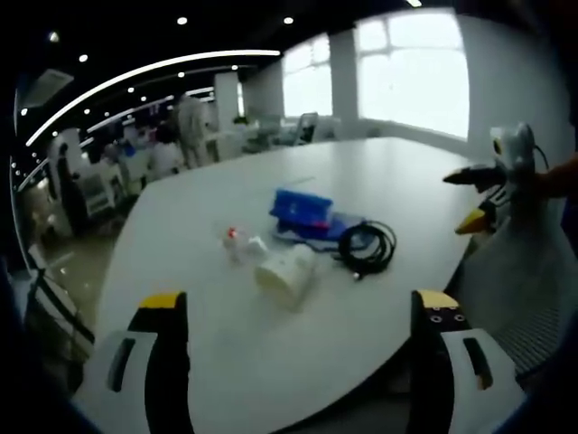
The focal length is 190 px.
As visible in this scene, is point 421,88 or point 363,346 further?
point 421,88

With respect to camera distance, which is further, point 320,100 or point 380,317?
point 320,100

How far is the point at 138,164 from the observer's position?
2583 millimetres

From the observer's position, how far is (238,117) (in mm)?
3320

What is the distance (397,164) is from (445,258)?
2.333ft

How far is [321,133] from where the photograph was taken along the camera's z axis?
2.480 m

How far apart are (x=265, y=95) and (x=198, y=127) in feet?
11.525

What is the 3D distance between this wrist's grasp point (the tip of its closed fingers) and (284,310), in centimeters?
15.5

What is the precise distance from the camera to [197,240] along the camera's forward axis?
0.403 metres

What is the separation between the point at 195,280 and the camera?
29.7 centimetres

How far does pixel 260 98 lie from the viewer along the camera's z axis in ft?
16.619

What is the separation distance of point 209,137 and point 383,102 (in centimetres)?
276.0

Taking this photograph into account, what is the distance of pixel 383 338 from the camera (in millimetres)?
193

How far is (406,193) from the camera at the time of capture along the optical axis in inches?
22.25

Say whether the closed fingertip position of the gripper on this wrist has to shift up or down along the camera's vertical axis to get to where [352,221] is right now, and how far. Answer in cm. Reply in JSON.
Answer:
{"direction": "up", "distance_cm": 3.3}

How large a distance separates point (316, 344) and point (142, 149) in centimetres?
388.7

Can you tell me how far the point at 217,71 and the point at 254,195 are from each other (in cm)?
589.2

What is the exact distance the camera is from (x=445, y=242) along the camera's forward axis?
337 millimetres

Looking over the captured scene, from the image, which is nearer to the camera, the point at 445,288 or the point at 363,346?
the point at 363,346

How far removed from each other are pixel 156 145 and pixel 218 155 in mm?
1201

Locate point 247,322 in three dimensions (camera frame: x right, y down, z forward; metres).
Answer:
(-0.070, 0.153, 0.232)

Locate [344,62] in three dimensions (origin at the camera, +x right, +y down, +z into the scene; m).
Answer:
(0.810, -2.540, 2.429)

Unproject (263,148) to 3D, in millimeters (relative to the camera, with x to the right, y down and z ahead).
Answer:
(-503, -976, 2756)

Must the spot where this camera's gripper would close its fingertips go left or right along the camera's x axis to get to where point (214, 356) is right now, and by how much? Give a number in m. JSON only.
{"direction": "left", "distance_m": 0.103}

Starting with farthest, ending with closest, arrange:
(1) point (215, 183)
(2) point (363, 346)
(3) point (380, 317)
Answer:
1. (1) point (215, 183)
2. (3) point (380, 317)
3. (2) point (363, 346)

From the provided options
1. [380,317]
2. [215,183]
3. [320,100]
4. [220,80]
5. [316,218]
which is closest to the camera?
[380,317]

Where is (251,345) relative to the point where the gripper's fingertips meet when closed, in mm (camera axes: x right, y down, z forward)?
(-56, 120, 76)
